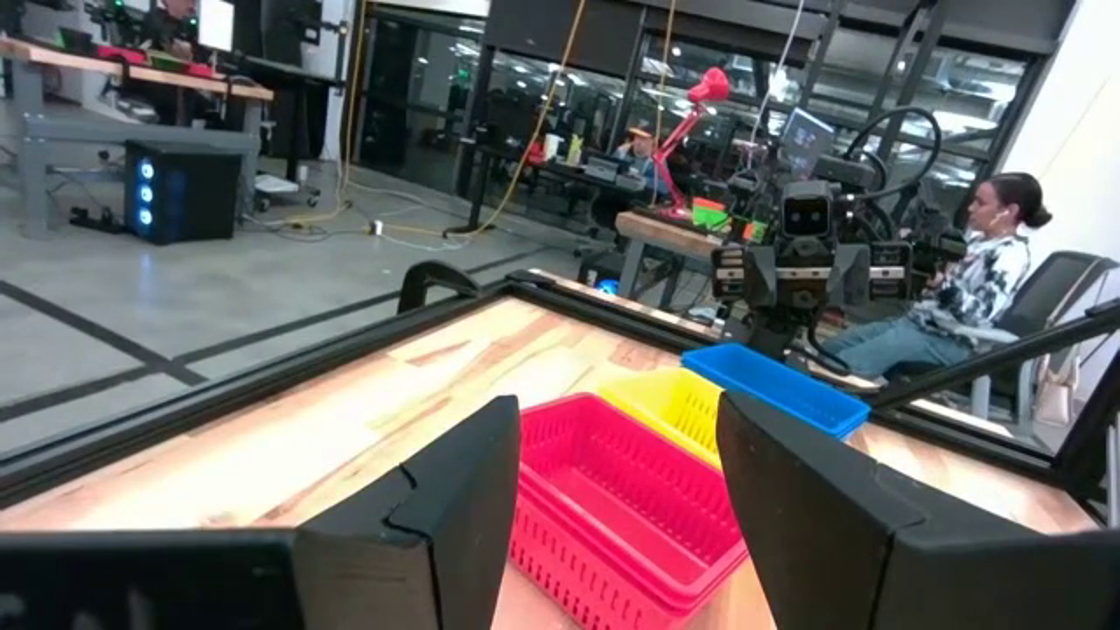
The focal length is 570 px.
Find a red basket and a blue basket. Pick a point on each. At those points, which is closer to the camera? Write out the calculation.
Red basket: pixel (616, 471), depth: about 39.7 cm
Blue basket: pixel (826, 408), depth: about 54.0 cm
Depths: 39.7 < 54.0
Closer to the camera: red basket
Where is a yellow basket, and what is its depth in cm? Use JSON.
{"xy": [667, 396], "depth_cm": 48.1}
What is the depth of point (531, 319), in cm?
74.5
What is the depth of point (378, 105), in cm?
489.8
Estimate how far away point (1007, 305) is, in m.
2.10
